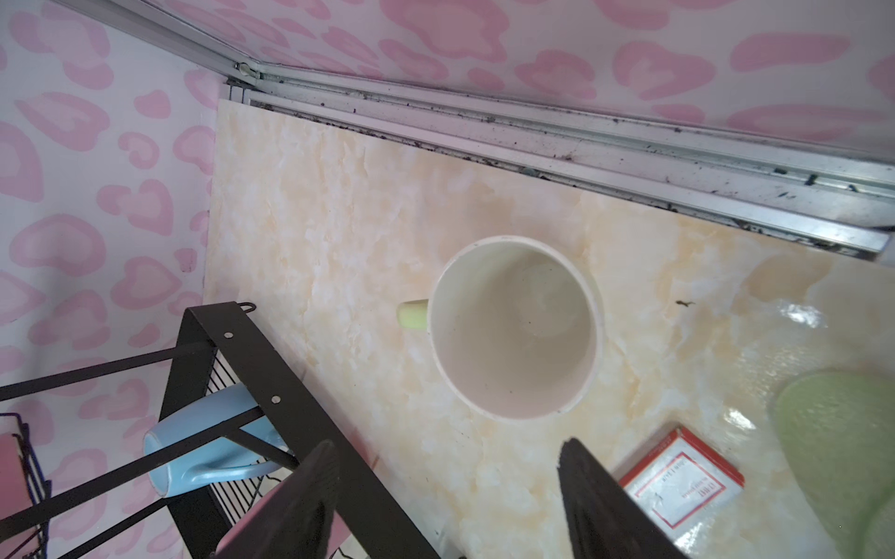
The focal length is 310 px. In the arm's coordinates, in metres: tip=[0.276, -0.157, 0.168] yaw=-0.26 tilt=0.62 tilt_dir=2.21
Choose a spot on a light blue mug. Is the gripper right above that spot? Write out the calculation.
Light blue mug: pixel (222, 460)
Going straight down, the gripper lands at: (550, 334)
Error right in the image ≈ -0.270 m
Error up in the image ≈ -0.124 m
Image right, in the arm's axes = (cos(yaw), sin(yaw)) = (cos(-0.26), sin(-0.26)) = (0.966, -0.257)
Image up, in the arm's axes = (-sin(yaw), cos(yaw)) = (0.257, 0.966)
Move = error right × image right + error up × image up = -0.270 × (0.966, -0.257) + (-0.124) × (0.257, 0.966) = (-0.293, -0.050) m
New position = tip + move = (0.276, -0.157) + (-0.293, -0.050) = (-0.017, -0.207) m
Distance to move = √((-0.293)² + (-0.050)²) = 0.297 m
Lined up (within 0.02 m)? 0.297 ≥ 0.02, so no
